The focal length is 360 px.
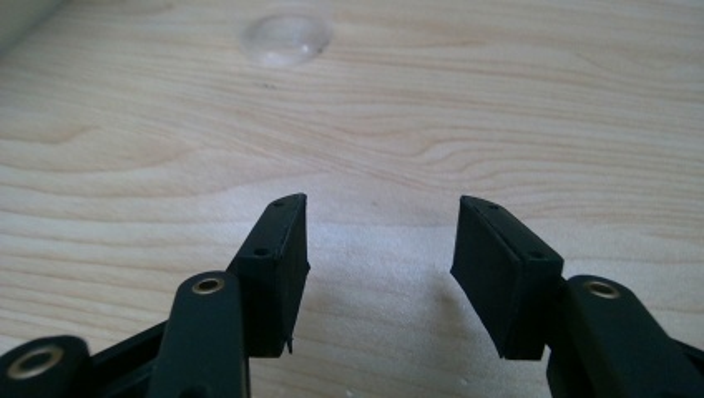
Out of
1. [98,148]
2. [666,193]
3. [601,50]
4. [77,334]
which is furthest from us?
[601,50]

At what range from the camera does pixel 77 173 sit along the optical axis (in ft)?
0.485

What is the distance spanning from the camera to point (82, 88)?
6.92 inches

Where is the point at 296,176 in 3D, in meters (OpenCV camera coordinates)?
(-0.022, -0.009, 0.143)

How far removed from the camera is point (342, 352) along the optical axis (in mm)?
108

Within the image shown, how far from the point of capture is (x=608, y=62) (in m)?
0.173

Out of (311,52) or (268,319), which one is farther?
(311,52)

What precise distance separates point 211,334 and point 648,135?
17.9 cm

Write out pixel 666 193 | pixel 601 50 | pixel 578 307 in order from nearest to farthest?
pixel 578 307 → pixel 666 193 → pixel 601 50

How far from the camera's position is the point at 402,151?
148 millimetres

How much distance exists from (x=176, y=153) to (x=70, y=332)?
0.243 feet

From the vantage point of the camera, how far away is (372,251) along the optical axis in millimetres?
125

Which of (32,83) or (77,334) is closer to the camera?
(77,334)

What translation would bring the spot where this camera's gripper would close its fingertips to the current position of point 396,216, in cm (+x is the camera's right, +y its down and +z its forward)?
(0.7, 0.0, 2.0)

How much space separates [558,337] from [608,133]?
120mm

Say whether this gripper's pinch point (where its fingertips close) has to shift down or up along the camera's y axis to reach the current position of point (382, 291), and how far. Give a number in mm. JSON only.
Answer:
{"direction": "down", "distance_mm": 24}

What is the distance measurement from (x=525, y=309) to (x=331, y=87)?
13.1cm

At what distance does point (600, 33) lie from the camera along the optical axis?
18.4 centimetres

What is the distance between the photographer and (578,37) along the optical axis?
183 millimetres

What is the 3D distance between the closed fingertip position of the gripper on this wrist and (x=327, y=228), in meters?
0.025

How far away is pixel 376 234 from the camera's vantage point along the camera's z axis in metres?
0.129

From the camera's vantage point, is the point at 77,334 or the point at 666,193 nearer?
the point at 77,334

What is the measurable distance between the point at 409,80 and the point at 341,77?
32 millimetres

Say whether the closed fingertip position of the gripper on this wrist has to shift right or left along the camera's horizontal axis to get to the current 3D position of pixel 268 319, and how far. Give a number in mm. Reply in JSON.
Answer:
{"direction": "left", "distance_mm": 25}

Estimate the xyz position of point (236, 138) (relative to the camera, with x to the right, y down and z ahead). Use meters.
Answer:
(-0.049, -0.026, 0.155)

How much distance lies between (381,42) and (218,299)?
0.163 metres

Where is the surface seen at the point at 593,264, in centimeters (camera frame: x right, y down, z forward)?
(8.2, 2.2, 12.1)
